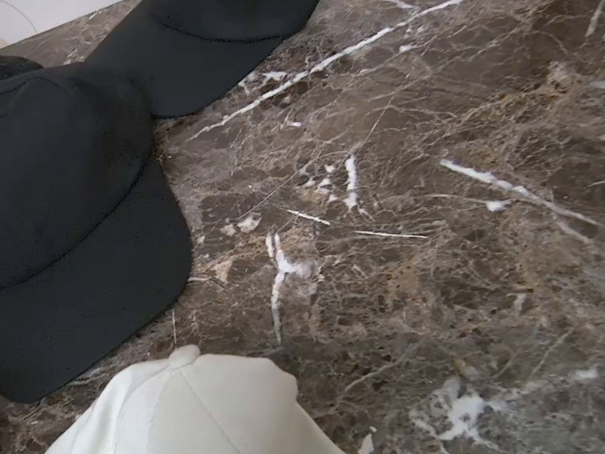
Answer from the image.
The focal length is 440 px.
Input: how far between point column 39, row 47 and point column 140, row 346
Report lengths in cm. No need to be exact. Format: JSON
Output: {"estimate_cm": 38}
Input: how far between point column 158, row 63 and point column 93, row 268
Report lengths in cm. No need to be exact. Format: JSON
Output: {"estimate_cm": 19}
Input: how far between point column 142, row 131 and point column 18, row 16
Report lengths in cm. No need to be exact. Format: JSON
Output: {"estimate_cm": 34}
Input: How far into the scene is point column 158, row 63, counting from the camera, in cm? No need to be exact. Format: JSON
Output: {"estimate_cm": 38}
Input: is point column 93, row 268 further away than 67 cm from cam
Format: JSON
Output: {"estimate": false}
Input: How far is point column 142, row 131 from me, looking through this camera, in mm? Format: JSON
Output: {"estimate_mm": 323}
